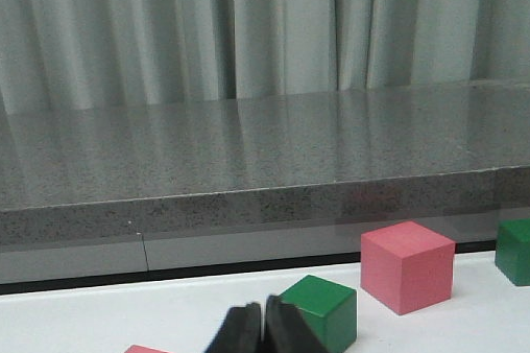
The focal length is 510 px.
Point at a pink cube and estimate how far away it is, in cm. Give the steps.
Position in the image: (405, 258)
Edges: (361, 267), (452, 267)
Apparent size = 452 - 361 = 91 px
Actual size: about 8.2 cm
Depth = focal length * actual size / apparent size = 510 * 8.2 / 91 = 46.0 cm
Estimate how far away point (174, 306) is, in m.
0.51
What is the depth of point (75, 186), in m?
0.58
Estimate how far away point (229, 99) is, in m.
1.11
